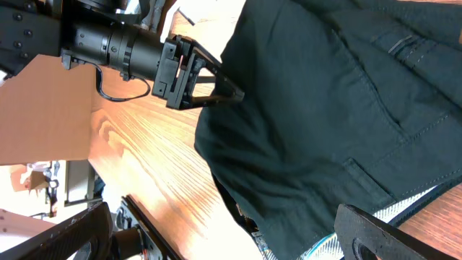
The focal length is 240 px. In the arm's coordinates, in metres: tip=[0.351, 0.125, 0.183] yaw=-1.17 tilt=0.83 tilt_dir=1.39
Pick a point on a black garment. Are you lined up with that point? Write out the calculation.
Black garment: pixel (339, 134)
Going straight down, the gripper lands at: (349, 166)
Error right in the picture: about -0.009 m
Error up in the picture: about 0.029 m
Picture right, in the arm's axes = (cos(yaw), sin(yaw)) = (cos(-1.17), sin(-1.17)) = (0.390, -0.921)
Picture up, in the arm's axes = (-sin(yaw), cos(yaw)) = (0.921, 0.390)
Move = error right * picture right + error up * picture up = -0.009 * (0.390, -0.921) + 0.029 * (0.921, 0.390) = (0.023, 0.020) m
Goal = tip + move = (0.351, 0.125) + (0.023, 0.020) = (0.374, 0.145) m
Distance to move = sqrt(0.023^2 + 0.020^2) = 0.030 m
Lined up (within 0.02 m)? 0.030 >= 0.02, so no
